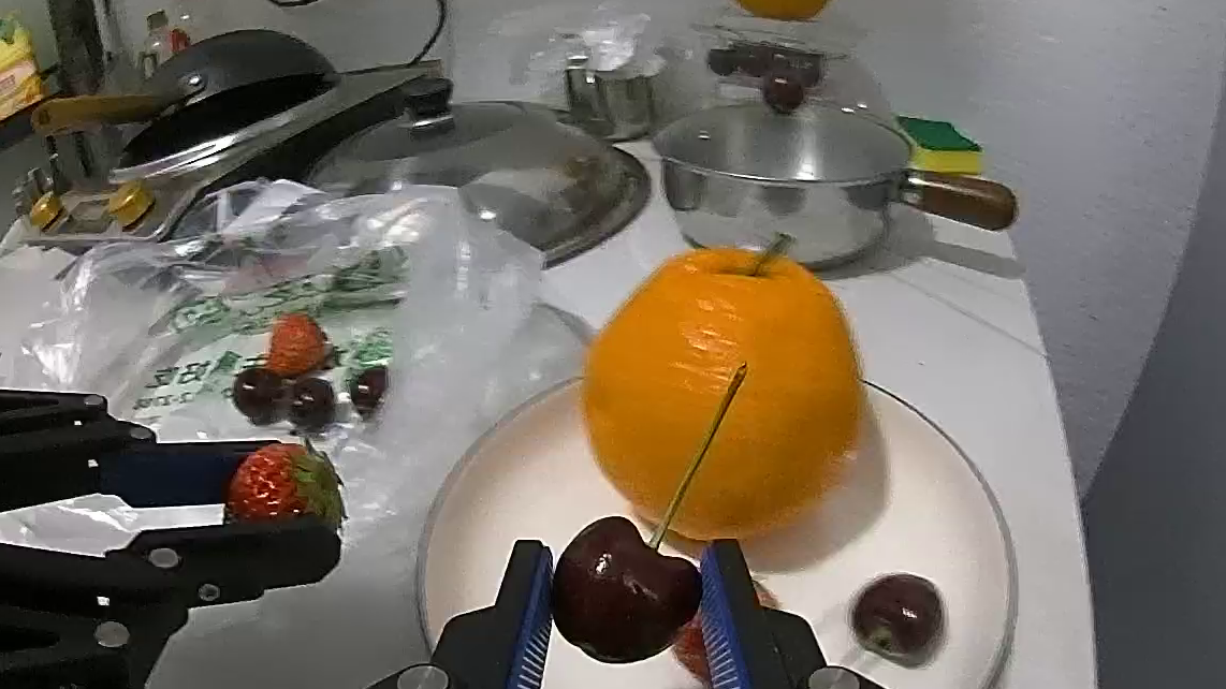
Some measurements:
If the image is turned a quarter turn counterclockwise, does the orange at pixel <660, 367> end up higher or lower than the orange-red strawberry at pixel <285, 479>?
Higher.
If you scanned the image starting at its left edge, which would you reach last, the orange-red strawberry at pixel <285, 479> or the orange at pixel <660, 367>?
The orange.
